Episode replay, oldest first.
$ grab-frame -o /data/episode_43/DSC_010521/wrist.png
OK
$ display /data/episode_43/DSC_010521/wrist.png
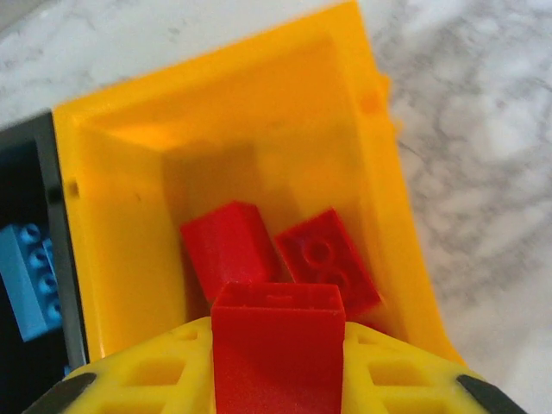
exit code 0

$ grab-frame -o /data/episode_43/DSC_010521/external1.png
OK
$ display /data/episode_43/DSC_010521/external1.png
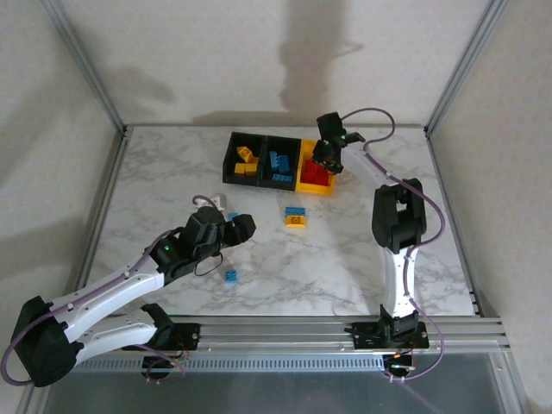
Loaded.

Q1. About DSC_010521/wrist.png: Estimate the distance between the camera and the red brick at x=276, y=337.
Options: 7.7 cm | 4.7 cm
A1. 7.7 cm

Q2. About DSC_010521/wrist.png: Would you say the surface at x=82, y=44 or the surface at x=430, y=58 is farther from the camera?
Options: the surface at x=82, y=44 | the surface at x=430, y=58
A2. the surface at x=82, y=44

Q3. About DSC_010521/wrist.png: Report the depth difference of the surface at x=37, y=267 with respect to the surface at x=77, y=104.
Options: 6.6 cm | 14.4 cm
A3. 6.6 cm

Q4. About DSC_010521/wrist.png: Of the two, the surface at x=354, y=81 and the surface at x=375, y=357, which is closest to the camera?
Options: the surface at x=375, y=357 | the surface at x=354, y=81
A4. the surface at x=375, y=357

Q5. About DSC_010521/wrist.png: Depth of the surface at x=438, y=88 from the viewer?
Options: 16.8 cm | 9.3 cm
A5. 16.8 cm

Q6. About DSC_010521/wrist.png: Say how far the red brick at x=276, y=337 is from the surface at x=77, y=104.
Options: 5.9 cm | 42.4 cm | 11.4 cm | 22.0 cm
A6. 11.4 cm

